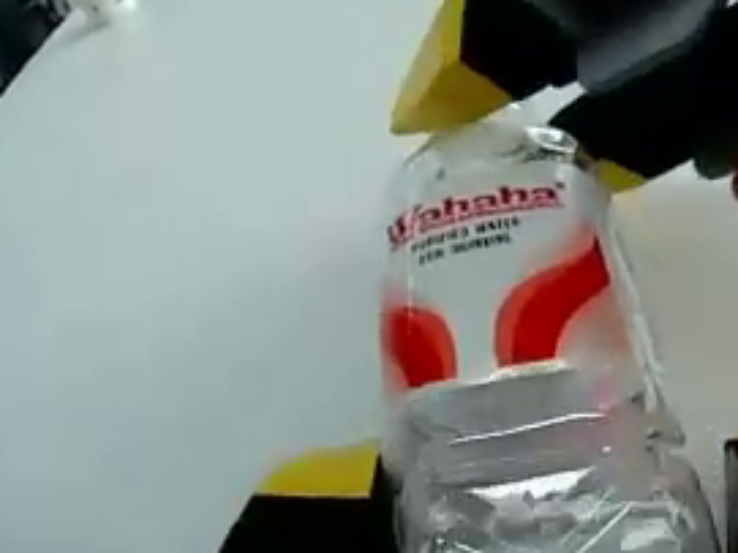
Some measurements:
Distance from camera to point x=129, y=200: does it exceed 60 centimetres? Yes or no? No
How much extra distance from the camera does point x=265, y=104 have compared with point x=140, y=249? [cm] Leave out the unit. 4.2
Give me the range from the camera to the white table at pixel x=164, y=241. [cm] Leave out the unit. 23.4
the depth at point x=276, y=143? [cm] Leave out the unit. 25.3
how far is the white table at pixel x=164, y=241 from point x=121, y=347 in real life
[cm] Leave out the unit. 5.1
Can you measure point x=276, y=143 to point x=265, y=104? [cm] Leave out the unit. 3.7
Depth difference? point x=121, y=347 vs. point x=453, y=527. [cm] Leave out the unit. 11.8
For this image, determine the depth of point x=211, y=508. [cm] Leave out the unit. 15.3
